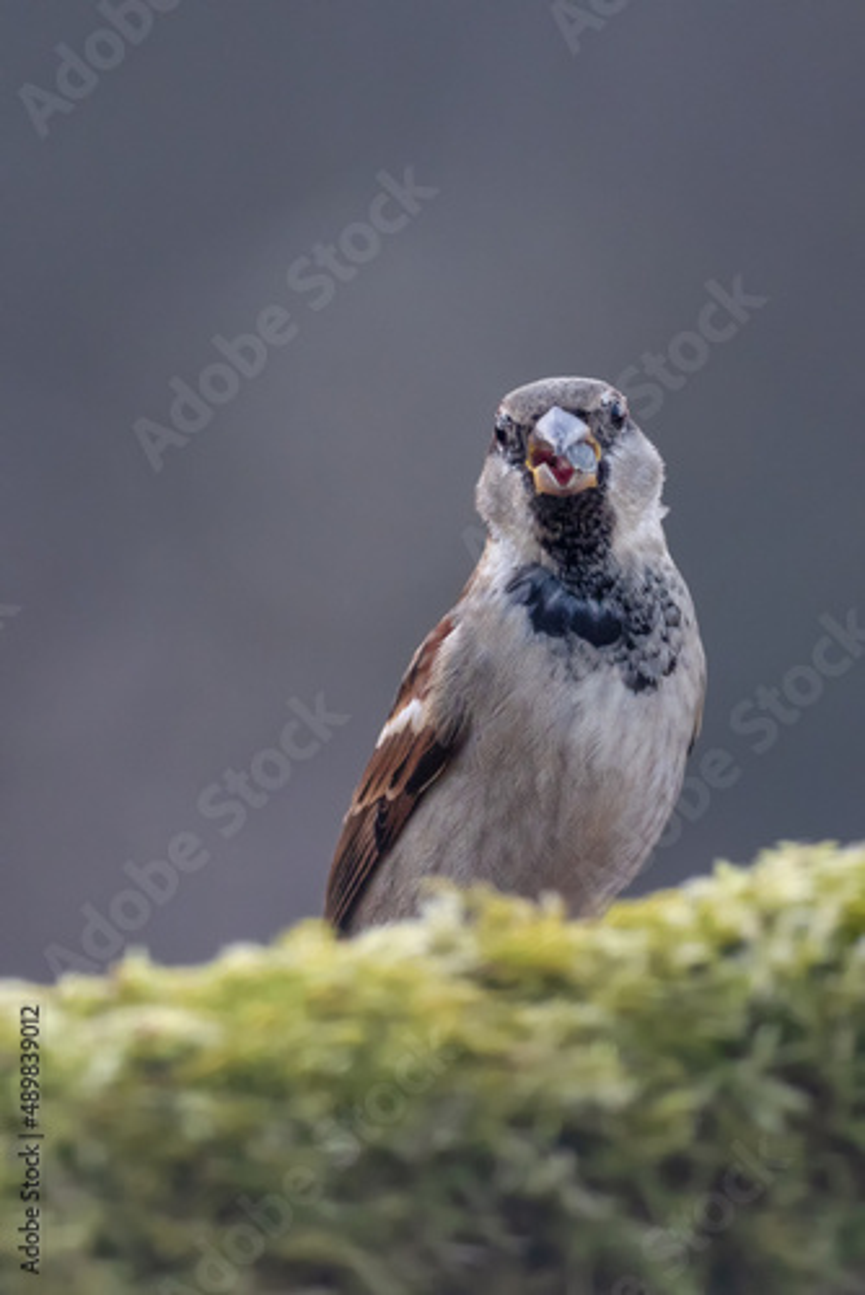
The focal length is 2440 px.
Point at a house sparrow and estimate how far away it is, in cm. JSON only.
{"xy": [539, 679], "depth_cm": 41.0}
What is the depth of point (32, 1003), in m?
0.263
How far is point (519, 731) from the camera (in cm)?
41.1
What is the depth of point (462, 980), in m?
0.264
